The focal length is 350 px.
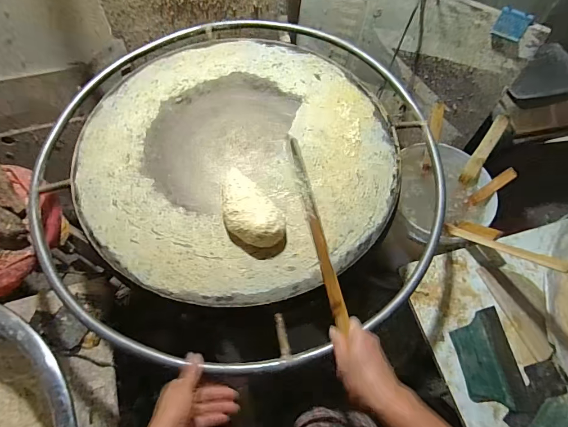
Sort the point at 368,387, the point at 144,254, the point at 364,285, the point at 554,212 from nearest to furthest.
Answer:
the point at 368,387 < the point at 144,254 < the point at 364,285 < the point at 554,212

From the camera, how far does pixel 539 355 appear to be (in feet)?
2.36

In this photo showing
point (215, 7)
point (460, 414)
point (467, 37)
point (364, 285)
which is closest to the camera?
point (460, 414)

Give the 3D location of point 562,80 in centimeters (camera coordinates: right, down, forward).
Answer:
(107.5, -51.4, 135.3)

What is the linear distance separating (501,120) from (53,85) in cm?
123.0

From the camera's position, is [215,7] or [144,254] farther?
[215,7]

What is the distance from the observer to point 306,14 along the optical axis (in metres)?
1.01

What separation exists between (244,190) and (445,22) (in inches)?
27.15

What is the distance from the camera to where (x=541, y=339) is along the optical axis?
0.73m

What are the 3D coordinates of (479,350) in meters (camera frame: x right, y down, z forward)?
(0.403, 0.282, 0.721)

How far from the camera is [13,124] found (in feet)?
3.41

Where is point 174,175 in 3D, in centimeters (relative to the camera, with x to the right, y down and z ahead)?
(-21.1, -7.3, 67.1)

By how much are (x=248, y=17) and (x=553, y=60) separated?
1196mm

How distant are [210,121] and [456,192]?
66.5cm

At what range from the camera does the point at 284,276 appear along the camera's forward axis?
58.2 centimetres

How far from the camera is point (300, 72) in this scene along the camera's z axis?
2.650 feet

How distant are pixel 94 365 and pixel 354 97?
0.79 m

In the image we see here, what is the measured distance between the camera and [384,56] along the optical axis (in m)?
0.98

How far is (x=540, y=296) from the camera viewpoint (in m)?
0.76

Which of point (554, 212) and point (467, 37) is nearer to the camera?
point (467, 37)

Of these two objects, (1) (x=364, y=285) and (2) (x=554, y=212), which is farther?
(2) (x=554, y=212)

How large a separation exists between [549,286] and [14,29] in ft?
4.62

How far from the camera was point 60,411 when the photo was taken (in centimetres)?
52.0
